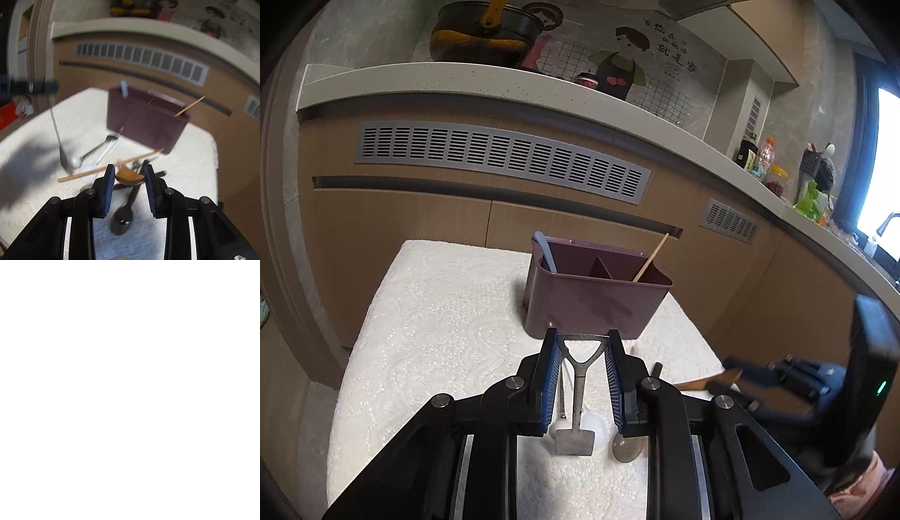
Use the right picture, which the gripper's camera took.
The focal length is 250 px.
**Please compute the straight-line distance between the white tablecloth at (439, 320) and the blue-handled utensil at (546, 251).
(A) 0.039 m
(B) 0.163 m
(C) 0.080 m
(D) 0.332 m**
B

**Guess how far the maroon divided organizer at (596, 295) is from the lens.
(A) 0.284 m
(B) 0.431 m**
A

**Checking: how far is the white tablecloth at (439, 320) from my camera right now?
(A) 0.271 m
(B) 0.172 m**
A

**From the maroon divided organizer at (596, 295), how far is the point at (492, 395)?
(A) 0.218 m
(B) 0.151 m**
A

**What's the distance to the blue-handled utensil at (546, 251) from the camera position?
(A) 0.302 m
(B) 0.560 m
(C) 0.162 m
(D) 1.042 m**
A

**Relative to the camera, is the point at (638, 427) farther off than the point at (468, 260)?
(A) No
(B) Yes**
A

